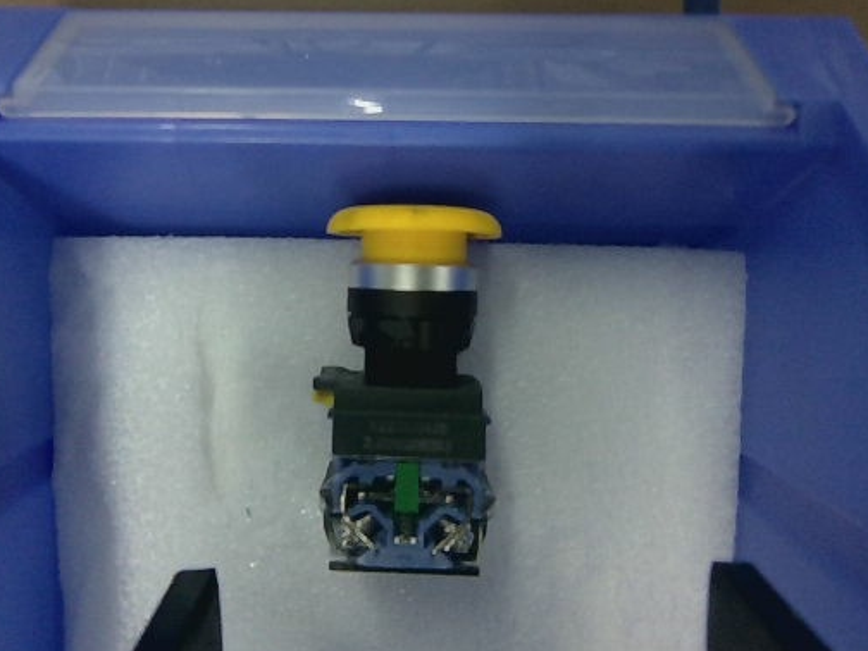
How far ahead, along the approach direction, is the yellow-capped button near 409,403 from the gripper fingers? No need to be exact.
~3 cm.
Is the arm lined up on the yellow-capped button near 409,403, give or take 2 cm?
No.
